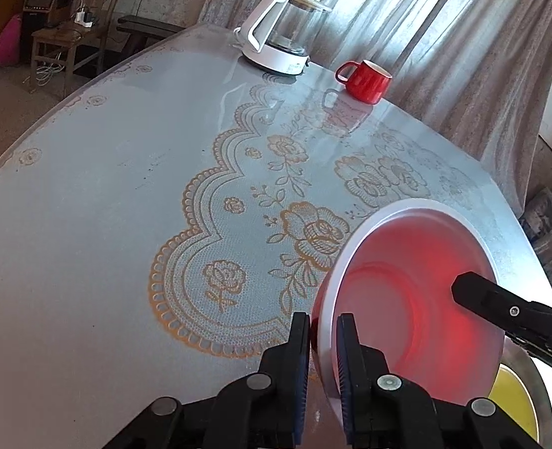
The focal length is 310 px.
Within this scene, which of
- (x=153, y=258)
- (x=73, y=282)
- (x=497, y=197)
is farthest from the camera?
(x=497, y=197)

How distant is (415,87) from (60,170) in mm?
1879

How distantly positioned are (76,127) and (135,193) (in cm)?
12.4

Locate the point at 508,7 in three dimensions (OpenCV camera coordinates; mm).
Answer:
(1243, -1294, 1036)

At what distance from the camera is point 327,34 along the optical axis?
1.500 m

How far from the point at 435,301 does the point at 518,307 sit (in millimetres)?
55

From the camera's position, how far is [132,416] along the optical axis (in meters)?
0.140

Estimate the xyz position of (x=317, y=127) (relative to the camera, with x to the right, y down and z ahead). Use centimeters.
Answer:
(6.3, -15.4, 46.6)

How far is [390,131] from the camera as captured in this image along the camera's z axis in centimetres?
59.8

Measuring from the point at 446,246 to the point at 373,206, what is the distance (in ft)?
0.781

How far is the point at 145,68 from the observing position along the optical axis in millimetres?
398

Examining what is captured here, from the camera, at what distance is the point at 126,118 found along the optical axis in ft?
1.005

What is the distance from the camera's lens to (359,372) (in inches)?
3.01

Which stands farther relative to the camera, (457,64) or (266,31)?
(457,64)

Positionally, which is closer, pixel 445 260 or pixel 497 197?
pixel 445 260

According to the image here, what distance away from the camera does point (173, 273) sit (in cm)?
21.6

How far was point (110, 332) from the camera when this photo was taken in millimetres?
169

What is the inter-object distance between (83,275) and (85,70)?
2.178m

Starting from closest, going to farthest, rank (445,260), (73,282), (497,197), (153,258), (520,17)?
(445,260) < (73,282) < (153,258) < (497,197) < (520,17)

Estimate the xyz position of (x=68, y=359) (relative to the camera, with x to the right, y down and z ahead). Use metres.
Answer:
(-0.132, 0.079, 0.145)

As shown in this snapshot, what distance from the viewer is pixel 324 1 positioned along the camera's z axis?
4.492 feet

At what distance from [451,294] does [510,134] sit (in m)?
1.999

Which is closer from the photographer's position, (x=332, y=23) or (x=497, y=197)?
(x=497, y=197)
